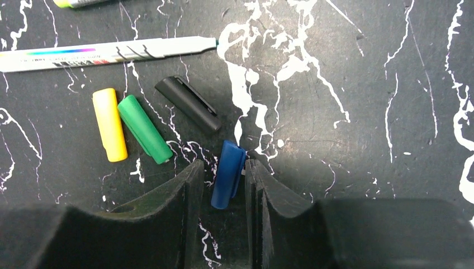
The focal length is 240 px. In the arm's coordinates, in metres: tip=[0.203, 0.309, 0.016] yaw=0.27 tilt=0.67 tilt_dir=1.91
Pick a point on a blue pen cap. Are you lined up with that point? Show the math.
Blue pen cap: at (232, 154)
Going straight down, the gripper lands at: (223, 164)
Error right in the image ≈ 0.005 m
Error up in the image ≈ 0.008 m
Image right, in the arm's axes = (cos(yaw), sin(yaw)) = (cos(0.27), sin(0.27)) = (0.964, 0.267)
Image up, in the arm's axes = (-sin(yaw), cos(yaw)) = (-0.267, 0.964)
Move = error right · image right + error up · image up = 0.005 · (0.964, 0.267) + 0.008 · (-0.267, 0.964) = (0.003, 0.009) m
Goal = tip + move = (0.203, 0.309) + (0.003, 0.009) = (0.206, 0.318) m
Length of the move = √(0.003² + 0.009²) = 0.009 m
Lined up (within 0.02 m)? 0.009 < 0.02, so yes
